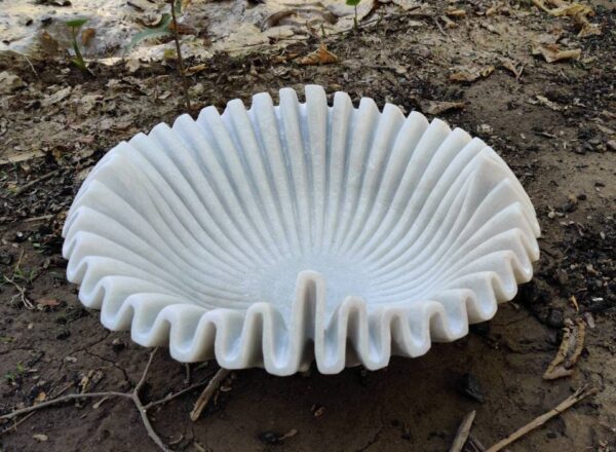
the white marble bowl @ (301,233) depth (from camera): 664 mm
estimated depth of the small weed @ (76,48): 905 mm
the dry stick @ (208,392) camera range: 586 mm
dist the small weed @ (76,48) to the tree litter debris @ (568,350): 529 mm
the point at (116,36) rearward offset from the tree litter debris @ (568,350): 380 mm
the point at (339,173) depth: 675 mm
lens-to-point at (602,267) distance: 669 mm
spatial distance the dry stick @ (208,392) to the white marble bowl @ (301,233): 133 mm
